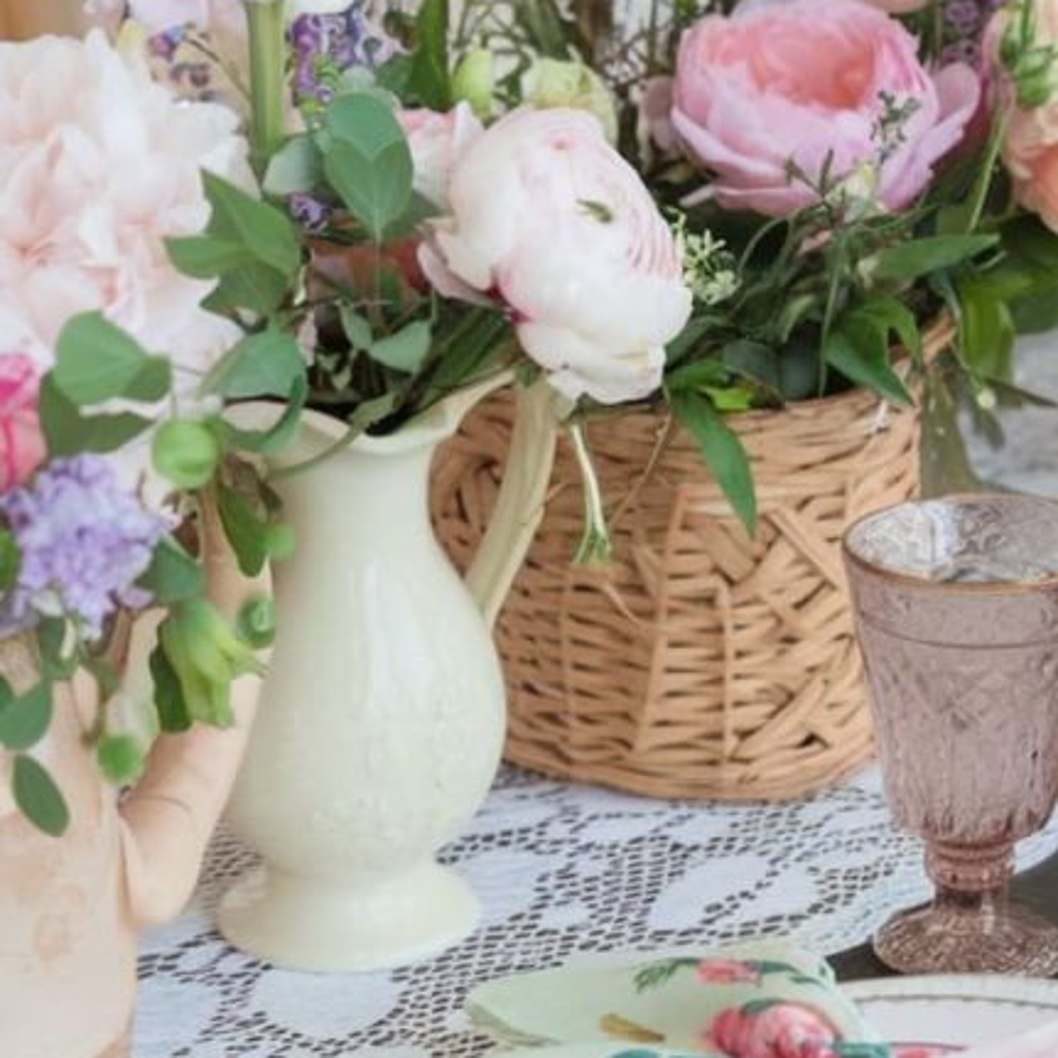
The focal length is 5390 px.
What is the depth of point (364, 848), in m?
1.95
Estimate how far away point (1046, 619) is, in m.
1.86
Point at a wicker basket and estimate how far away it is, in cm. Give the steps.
Location: (691, 600)
Edges: (509, 691), (916, 489)
Size in the image = √((916 - 509)² + (691 - 489)²) = 454 px
Real size ≈ 17.5 cm
Distance = focal length · real size / size in the image = 5390 · 17.5 / 454 = 207.8 cm
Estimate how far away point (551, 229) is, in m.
1.79
